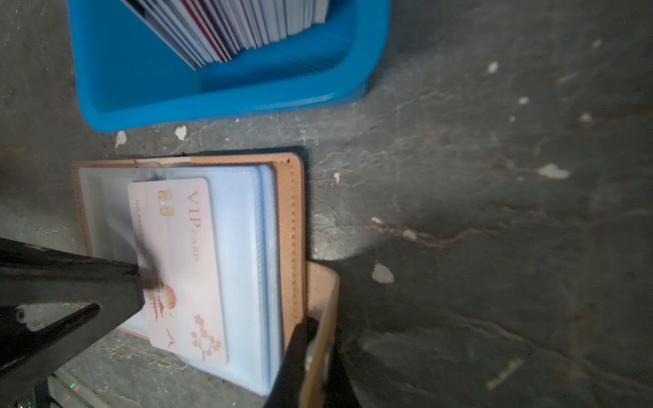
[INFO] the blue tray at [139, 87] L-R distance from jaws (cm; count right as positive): -6.6
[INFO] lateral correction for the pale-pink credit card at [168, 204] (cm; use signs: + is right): -7.0
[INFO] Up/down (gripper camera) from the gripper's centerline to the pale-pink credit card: up
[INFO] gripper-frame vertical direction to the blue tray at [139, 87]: up
